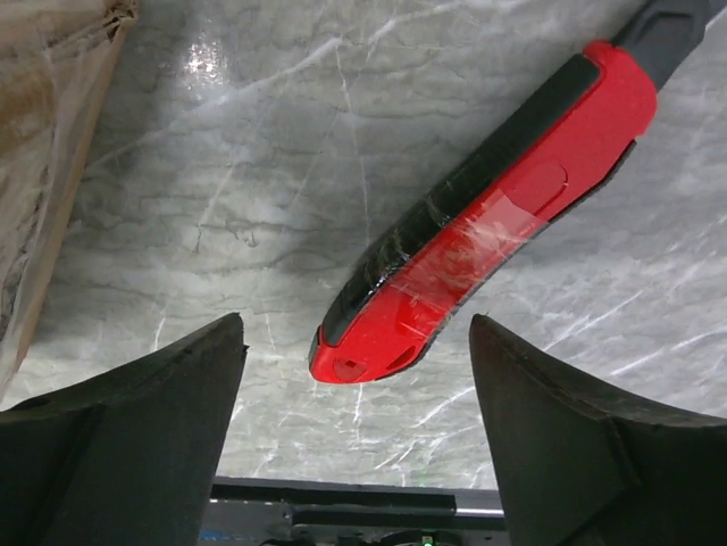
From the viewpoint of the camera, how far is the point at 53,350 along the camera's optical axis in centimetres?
19.6

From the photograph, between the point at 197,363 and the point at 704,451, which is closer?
the point at 704,451

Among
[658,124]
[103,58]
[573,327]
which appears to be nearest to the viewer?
[103,58]

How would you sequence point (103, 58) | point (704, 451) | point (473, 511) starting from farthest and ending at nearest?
point (473, 511) > point (103, 58) > point (704, 451)

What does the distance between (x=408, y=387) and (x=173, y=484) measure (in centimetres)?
13.6

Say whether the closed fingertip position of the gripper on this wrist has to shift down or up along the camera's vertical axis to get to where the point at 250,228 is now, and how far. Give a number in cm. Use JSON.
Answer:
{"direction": "up", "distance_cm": 3.3}

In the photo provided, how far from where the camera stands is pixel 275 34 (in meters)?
0.113

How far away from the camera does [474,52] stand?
0.118 metres

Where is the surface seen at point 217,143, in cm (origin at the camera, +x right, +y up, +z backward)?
(-4.6, 3.8, -13.3)

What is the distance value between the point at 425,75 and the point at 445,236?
0.045m

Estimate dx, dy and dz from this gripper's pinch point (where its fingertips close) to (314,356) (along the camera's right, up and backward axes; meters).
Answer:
(-0.017, -0.014, -0.022)

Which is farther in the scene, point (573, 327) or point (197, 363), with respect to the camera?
point (573, 327)

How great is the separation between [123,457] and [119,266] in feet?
0.339

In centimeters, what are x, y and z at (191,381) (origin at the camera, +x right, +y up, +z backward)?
(-4.4, -2.7, -10.9)

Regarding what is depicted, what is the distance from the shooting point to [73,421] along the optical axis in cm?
6.7

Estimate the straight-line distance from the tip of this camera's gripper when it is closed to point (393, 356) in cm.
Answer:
2.5

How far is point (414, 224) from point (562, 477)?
0.262 ft

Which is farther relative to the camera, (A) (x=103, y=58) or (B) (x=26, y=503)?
(A) (x=103, y=58)

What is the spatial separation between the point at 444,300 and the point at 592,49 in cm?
8.2

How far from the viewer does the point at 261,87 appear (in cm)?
12.2

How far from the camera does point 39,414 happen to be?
6.8 cm

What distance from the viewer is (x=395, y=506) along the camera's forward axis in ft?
1.032

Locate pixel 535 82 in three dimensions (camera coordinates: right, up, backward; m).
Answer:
(0.045, 0.052, -0.123)

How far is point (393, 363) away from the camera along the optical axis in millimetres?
168

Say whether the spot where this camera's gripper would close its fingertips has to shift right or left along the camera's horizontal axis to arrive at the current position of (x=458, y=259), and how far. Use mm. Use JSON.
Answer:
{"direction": "right", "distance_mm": 32}

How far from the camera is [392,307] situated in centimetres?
15.0

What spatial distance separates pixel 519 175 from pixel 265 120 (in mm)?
73
